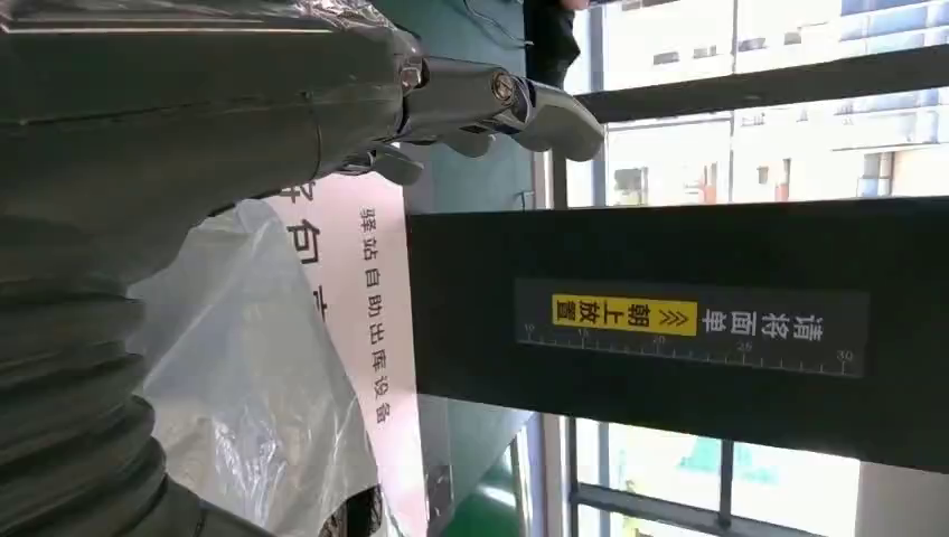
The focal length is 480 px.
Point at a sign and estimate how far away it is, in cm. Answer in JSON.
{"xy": [766, 329], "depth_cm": 26.4}
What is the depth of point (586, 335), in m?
0.31
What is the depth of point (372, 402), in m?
0.33
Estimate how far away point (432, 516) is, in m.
0.42
